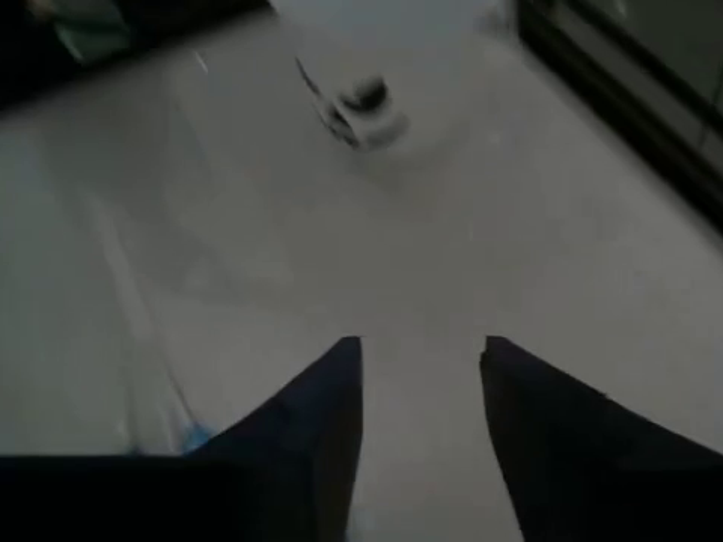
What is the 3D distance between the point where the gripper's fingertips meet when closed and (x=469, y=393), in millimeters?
180

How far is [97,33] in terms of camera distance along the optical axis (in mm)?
403

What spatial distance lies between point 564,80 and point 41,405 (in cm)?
41.9

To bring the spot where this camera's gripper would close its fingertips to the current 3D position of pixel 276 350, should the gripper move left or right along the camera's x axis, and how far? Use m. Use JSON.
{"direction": "left", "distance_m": 0.066}

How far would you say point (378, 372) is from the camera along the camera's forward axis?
28.5cm

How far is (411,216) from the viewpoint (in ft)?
1.086

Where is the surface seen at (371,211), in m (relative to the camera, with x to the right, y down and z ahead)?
(0.007, -0.041, 0.336)

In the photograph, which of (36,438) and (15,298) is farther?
(15,298)

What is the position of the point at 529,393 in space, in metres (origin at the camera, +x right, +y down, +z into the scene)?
(0.027, 0.020, 0.079)

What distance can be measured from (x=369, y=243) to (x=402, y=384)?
0.096 metres

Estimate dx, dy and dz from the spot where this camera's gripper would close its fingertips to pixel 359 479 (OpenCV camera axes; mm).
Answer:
(-16, 92, 151)

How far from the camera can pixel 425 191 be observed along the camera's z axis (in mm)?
339

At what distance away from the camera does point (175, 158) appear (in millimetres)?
370

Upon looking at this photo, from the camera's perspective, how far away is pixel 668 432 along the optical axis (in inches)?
2.52

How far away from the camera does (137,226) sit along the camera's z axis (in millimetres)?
345

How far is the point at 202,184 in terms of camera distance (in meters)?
0.358

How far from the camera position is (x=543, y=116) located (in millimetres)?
361

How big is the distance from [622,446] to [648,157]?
335 millimetres

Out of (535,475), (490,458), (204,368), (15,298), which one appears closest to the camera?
(535,475)

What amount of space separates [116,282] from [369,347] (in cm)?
17.3

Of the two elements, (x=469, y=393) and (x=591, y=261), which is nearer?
(x=469, y=393)

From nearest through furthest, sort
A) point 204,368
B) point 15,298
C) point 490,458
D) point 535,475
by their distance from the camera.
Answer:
point 535,475, point 490,458, point 204,368, point 15,298

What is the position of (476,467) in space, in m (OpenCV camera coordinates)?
(0.062, 0.105, 0.257)

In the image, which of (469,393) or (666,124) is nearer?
(469,393)

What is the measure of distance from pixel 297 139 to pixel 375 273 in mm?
128

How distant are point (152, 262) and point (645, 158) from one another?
346 millimetres

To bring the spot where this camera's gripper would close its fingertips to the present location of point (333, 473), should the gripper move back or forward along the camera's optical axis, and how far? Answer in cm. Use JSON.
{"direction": "back", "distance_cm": 3.6}
